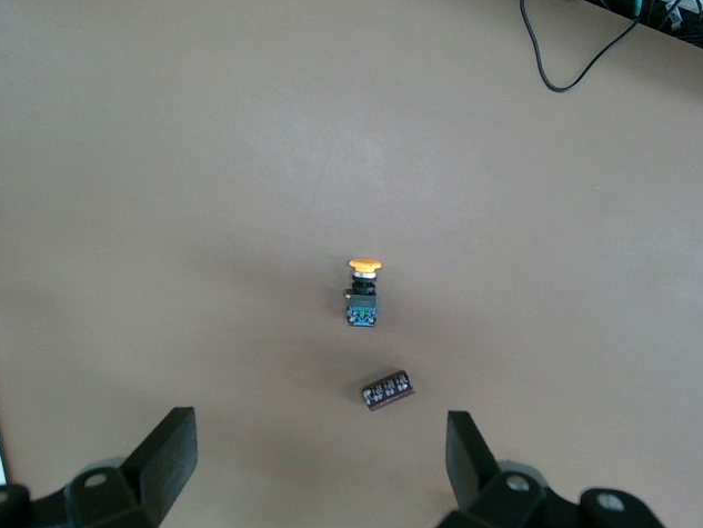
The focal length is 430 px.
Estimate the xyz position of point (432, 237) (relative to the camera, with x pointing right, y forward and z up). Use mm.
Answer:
(101, 537, 33)

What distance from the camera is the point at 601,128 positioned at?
1.714 ft

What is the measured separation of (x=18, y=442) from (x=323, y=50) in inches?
25.11

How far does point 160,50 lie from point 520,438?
2.189 ft

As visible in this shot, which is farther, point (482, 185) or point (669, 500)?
point (669, 500)

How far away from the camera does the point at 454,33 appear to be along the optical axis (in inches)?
19.98

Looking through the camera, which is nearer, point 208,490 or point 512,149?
point 512,149

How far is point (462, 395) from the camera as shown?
56.1cm

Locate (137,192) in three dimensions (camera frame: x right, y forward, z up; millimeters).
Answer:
(-264, 527, 87)

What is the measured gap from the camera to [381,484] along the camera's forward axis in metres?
0.575

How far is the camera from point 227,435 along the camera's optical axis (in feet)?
1.855

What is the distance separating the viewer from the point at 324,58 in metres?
0.510

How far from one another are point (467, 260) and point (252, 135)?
306 mm

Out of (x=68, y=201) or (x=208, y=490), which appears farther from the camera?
(x=208, y=490)

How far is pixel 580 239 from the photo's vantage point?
53.9 cm

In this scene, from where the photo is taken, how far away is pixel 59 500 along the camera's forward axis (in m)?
0.104

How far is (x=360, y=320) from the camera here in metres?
0.520

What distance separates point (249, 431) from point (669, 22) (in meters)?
0.728

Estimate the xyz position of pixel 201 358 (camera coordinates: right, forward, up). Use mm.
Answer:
(-193, 553, -122)

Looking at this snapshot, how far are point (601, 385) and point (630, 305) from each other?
4.40 inches

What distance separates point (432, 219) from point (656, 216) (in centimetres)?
28.5
